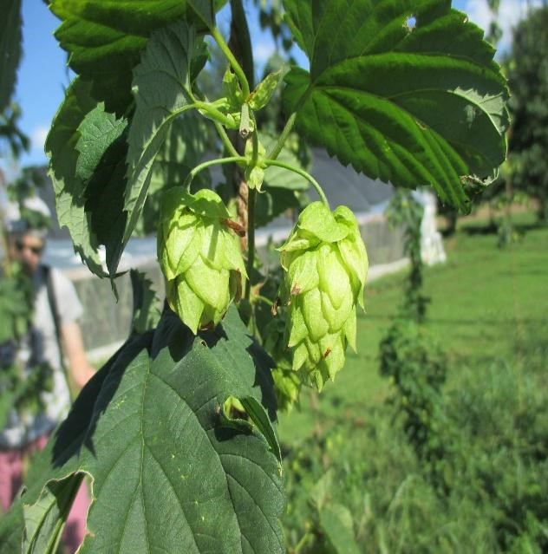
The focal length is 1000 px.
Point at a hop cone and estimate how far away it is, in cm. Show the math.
Position in the image: (322, 289)
Edge pixels: (317, 386), (326, 207)
Size in the image = sqrt((326 - 317)**2 + (386 - 207)**2) = 179 px
True size ~ 5.3 cm
Distance = focal length * true size / size in the image = 1000 * 5.3 / 179 = 29.6 cm
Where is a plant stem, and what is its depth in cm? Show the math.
Position in the image: (250, 238)
Edge pixels: (248, 299), (255, 133)
Size in the image = sqrt((255 - 248)**2 + (299 - 133)**2) = 166 px
True size ~ 5.4 cm
Distance = focal length * true size / size in the image = 1000 * 5.4 / 166 = 32.5 cm
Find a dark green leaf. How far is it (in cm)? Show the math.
Position in the image: (157, 107)
Edge pixels: (124, 240), (181, 22)
Size in the image = sqrt((181 - 124)**2 + (240 - 22)**2) = 225 px
True size ~ 6.3 cm
Distance = focal length * true size / size in the image = 1000 * 6.3 / 225 = 28.0 cm
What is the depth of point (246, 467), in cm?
30.4
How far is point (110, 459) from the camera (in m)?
0.317
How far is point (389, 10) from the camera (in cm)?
30.8
